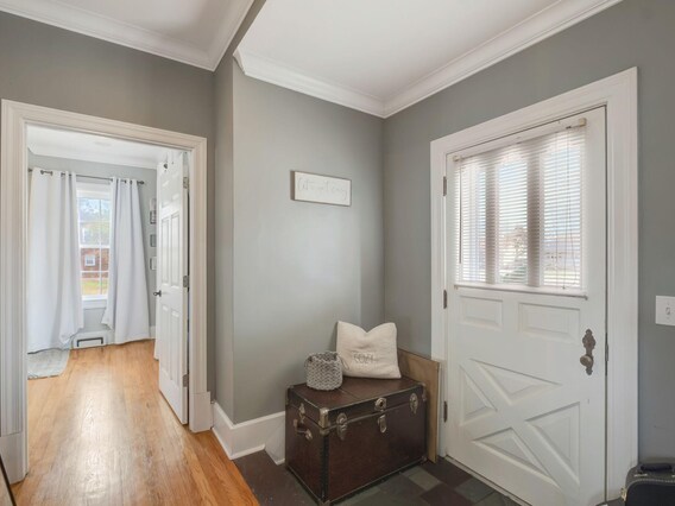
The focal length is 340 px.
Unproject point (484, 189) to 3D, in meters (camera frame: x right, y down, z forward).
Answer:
(0.87, -0.38, 2.02)

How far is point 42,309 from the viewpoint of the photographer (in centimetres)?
423

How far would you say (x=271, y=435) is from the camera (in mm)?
2197

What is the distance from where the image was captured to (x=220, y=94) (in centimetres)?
229

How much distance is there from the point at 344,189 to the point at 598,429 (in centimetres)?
196

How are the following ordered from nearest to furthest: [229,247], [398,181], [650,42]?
[650,42] → [229,247] → [398,181]

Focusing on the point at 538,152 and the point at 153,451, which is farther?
the point at 153,451

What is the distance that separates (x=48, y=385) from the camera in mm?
3188

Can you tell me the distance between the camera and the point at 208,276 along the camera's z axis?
94.4 inches

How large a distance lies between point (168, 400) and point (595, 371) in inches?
117

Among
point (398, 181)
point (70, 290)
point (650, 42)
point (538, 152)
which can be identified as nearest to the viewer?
point (650, 42)

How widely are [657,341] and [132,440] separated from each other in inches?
117

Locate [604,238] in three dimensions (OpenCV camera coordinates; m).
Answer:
(1.19, -0.07, 1.53)

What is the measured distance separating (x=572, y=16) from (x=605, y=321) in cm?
142

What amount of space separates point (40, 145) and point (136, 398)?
3502 millimetres

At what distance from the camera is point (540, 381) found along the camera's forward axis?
1.76 meters

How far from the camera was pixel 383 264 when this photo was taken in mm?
2734

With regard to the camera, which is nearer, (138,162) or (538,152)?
(538,152)

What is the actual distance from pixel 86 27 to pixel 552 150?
268 cm

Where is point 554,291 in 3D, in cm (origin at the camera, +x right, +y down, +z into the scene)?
(108, 19, 170)

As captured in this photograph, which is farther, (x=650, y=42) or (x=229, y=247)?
(x=229, y=247)

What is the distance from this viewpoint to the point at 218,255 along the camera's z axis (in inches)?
93.0

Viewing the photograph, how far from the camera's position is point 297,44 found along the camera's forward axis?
77.6 inches
